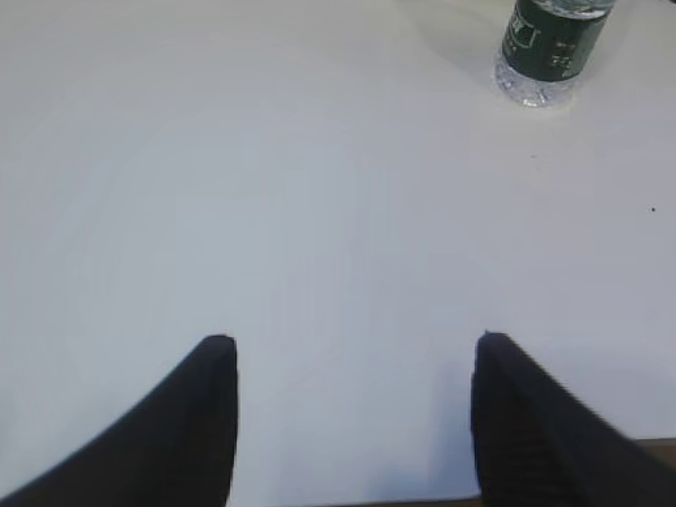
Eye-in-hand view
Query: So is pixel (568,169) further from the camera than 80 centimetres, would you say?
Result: No
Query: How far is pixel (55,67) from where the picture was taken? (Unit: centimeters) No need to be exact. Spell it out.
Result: Forty-six centimetres
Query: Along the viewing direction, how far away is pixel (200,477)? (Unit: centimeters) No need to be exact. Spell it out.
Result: Ten centimetres
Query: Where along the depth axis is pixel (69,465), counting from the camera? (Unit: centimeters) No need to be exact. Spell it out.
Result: Eight centimetres
